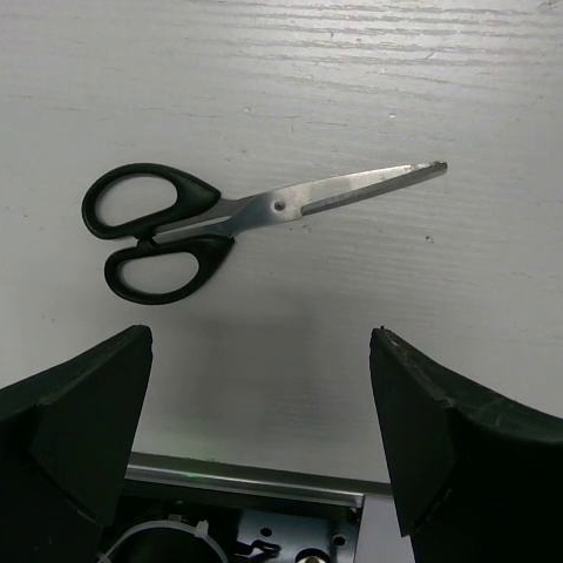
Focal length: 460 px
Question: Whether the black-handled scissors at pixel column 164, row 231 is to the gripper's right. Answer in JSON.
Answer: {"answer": false}

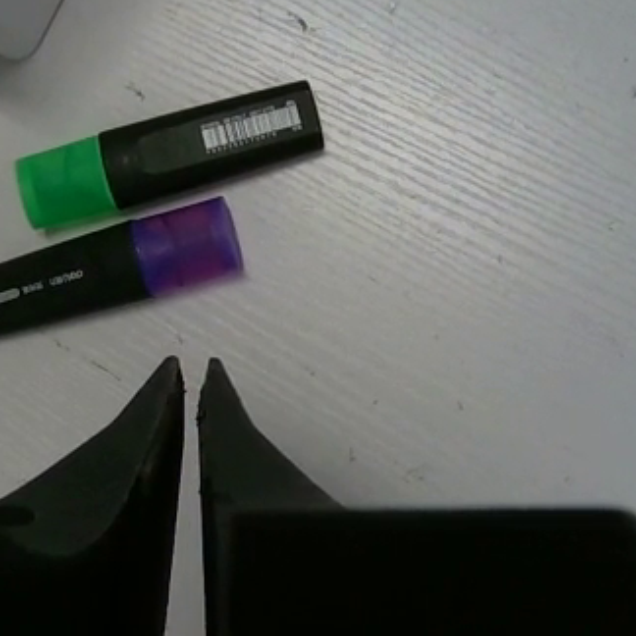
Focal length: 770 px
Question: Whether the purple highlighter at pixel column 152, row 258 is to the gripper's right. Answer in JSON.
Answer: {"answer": false}

